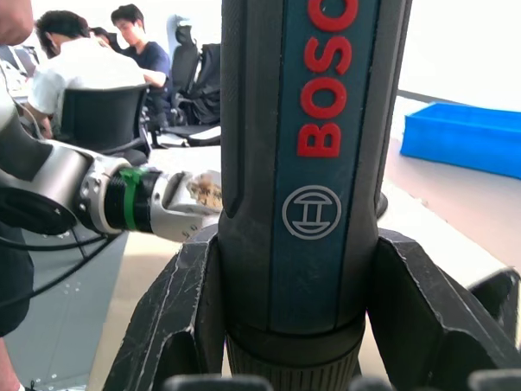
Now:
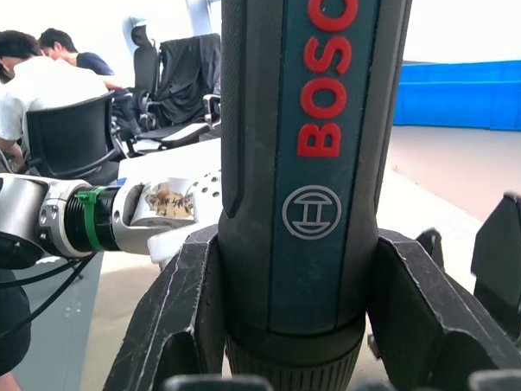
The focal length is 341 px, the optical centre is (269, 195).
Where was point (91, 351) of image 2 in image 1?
[107, 330]
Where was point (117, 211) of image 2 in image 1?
[157, 194]
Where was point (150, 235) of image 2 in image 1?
[186, 222]
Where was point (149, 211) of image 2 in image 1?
[189, 198]
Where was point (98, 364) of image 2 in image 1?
[113, 344]
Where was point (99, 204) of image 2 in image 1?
[141, 185]
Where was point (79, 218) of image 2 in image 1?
[119, 195]
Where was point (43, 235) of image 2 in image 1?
[82, 206]
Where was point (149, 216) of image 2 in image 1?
[189, 203]
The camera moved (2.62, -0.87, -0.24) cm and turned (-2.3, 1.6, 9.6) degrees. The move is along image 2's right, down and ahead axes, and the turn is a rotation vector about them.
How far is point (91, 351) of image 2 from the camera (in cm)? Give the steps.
In image 1: (107, 330)
Lens distortion: small
Without the rotation = (107, 330) rotated by (2.3, -1.6, -9.6) degrees = (122, 342)
Disparity in x = 122 - 91 = 31 px
Pixels from centre = 122 - 269 = -147 px
Depth = (focal length × move right - pixels from centre × move ahead) / disparity = (341 × 2.62 - (-147) × (-0.24)) / 31 = (893.42 - 35.28) / 31 = 858.14 / 31 = 27.7 cm
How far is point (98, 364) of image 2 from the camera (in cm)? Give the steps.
In image 1: (113, 344)
Lens distortion: small
Without the rotation = (113, 344) rotated by (2.3, -1.6, -9.6) degrees = (130, 354)
Disparity in x = 130 - 98 = 32 px
Pixels from centre = 130 - 269 = -139 px
Depth = (focal length × move right - pixels from centre × move ahead) / disparity = (341 × 2.62 - (-139) × (-0.24)) / 32 = (893.42 - 33.36) / 32 = 860.06 / 32 = 26.9 cm
